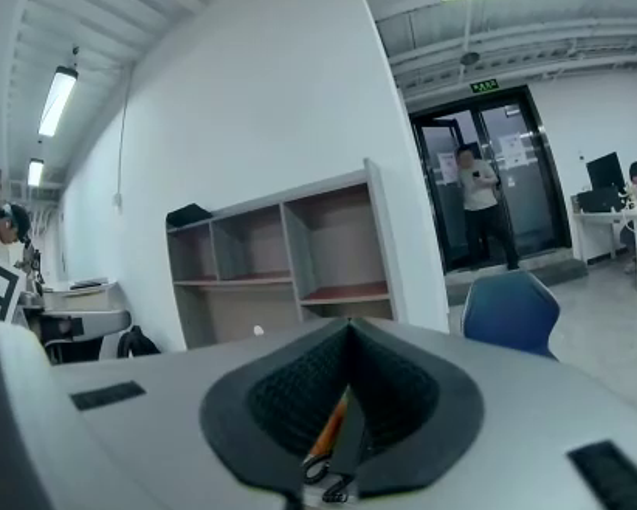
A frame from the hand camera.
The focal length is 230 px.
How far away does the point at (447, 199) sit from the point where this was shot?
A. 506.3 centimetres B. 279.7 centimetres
B
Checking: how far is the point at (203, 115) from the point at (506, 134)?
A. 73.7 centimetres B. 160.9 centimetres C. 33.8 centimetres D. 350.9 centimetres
D
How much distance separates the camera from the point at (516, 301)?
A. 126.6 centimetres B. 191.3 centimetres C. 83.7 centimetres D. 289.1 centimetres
C
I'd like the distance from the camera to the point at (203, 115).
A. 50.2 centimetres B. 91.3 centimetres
B
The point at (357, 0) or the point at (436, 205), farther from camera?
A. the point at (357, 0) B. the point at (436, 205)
B
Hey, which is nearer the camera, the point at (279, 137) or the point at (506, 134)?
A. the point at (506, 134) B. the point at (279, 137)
B
